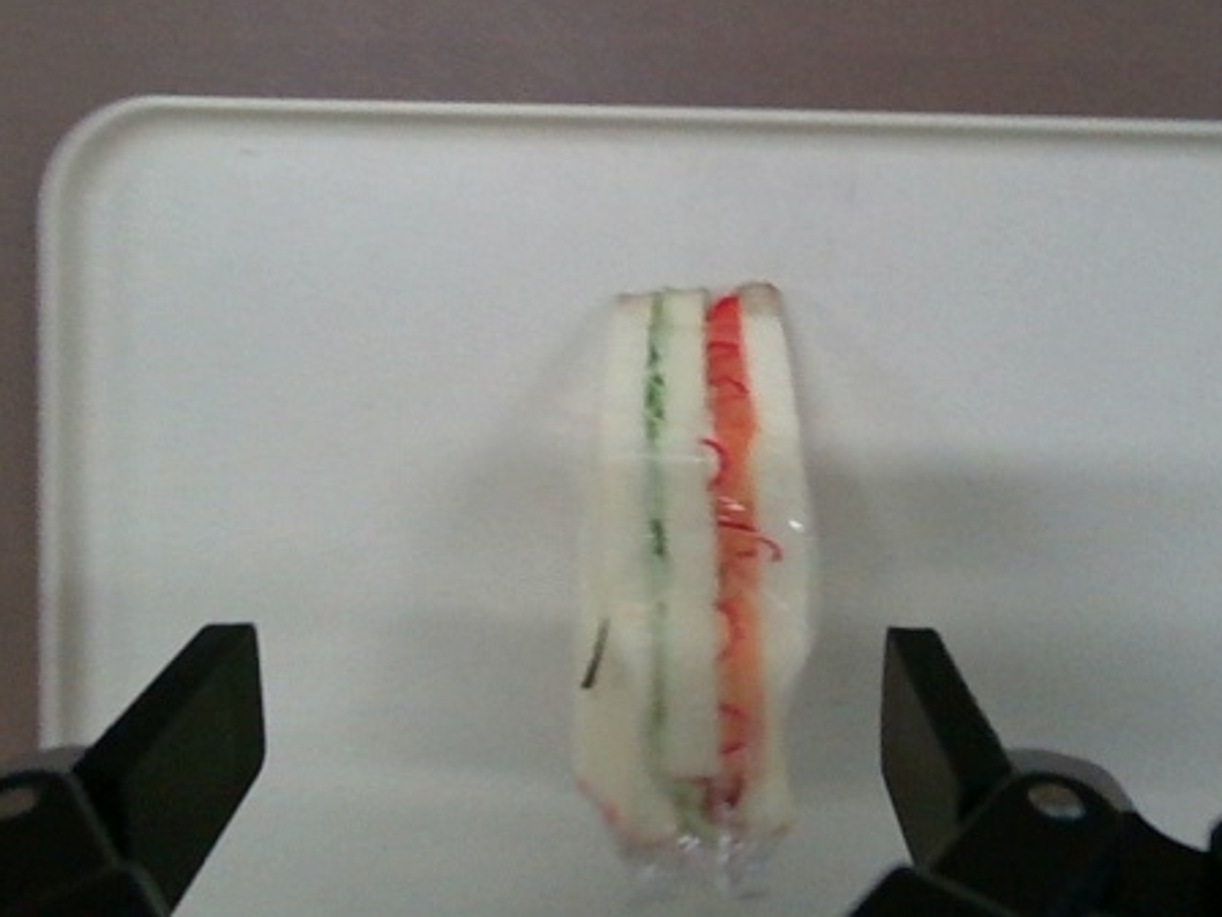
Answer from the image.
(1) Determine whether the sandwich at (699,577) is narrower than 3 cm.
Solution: no
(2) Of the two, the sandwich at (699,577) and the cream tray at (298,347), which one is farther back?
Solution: Looks like the cream tray.
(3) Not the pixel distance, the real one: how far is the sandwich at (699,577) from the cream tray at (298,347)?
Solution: Somewhere around 15.3 cm.
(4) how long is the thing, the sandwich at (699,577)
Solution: Roughly 12.8 cm at its longest.
